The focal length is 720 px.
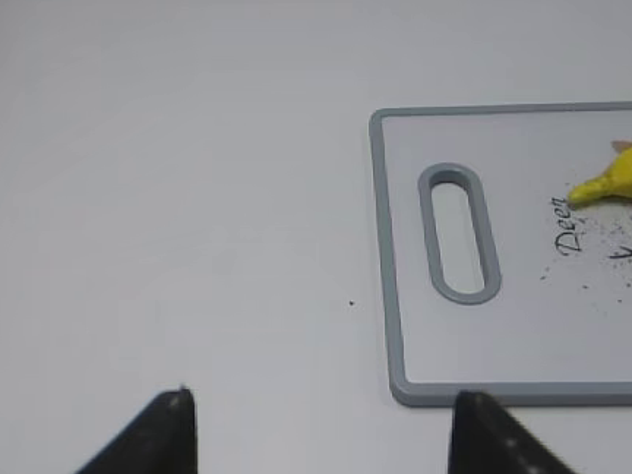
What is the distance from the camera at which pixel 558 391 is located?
0.368 meters

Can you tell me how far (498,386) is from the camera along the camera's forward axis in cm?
37.0

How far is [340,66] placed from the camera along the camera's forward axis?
555mm

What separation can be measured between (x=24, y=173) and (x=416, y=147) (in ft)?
0.874

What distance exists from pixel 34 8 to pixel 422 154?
365mm

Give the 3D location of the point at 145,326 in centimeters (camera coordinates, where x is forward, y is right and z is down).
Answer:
(40.6, -9.7, 5.1)

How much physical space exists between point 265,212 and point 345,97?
0.126 m

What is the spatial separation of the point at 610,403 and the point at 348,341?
0.452 ft

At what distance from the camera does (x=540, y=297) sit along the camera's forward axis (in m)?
0.405

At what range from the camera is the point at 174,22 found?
59.8 cm

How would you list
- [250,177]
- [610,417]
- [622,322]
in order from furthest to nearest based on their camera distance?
[250,177] > [622,322] > [610,417]

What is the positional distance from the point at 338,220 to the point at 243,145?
0.096 meters

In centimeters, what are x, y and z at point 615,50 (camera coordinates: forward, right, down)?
(55.6, 22.8, -14.2)

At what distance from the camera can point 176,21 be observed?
60.0 centimetres

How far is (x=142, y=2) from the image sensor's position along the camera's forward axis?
619mm

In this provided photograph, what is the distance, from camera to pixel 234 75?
1.810 ft

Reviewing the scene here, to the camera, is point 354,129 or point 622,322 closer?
point 622,322

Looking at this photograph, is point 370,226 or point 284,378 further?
point 370,226

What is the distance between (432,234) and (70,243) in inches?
8.81

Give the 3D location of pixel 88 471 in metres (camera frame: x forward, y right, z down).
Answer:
(0.089, -0.028, 0.029)

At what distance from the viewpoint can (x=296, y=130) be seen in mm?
509

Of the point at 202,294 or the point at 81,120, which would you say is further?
the point at 81,120

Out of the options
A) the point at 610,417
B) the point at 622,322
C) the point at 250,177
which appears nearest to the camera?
the point at 610,417
